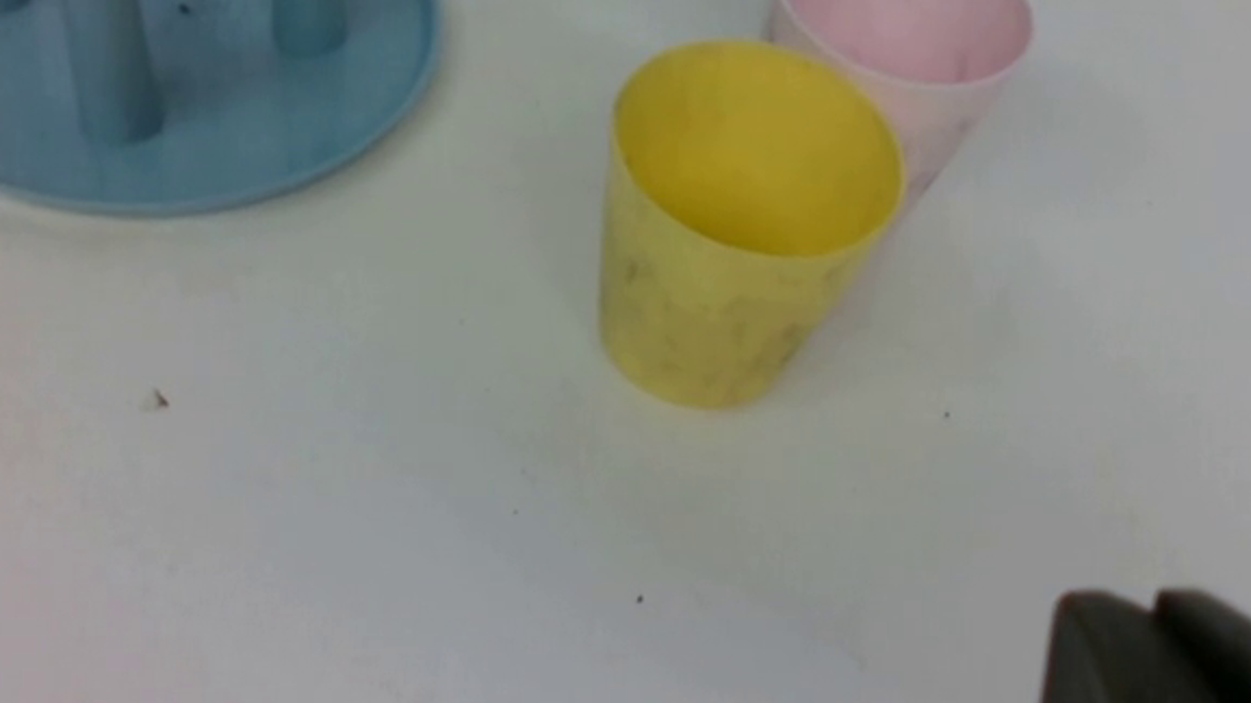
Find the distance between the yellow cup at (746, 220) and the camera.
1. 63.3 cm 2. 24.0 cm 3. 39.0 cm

3

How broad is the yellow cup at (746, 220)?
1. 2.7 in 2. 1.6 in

1

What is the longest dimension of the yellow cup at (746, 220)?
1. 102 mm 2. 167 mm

1

